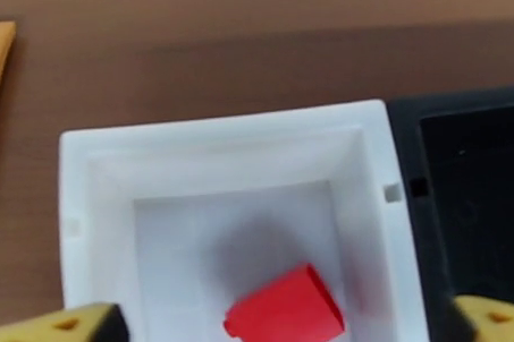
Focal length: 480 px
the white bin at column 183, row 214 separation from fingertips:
14.3 centimetres
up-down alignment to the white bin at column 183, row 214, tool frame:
6.8 centimetres down
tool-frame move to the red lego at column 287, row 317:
0.4 centimetres right; 7.7 centimetres down; 6.2 centimetres forward
